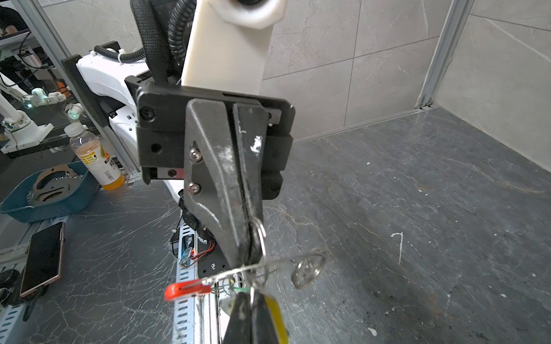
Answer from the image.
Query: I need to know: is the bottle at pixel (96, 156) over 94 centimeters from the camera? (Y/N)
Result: N
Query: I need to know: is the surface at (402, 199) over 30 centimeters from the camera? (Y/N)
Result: Y
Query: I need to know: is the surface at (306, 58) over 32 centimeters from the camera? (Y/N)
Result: Y
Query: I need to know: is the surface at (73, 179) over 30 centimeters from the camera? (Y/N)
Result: Y
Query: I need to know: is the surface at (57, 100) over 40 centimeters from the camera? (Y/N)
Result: Y
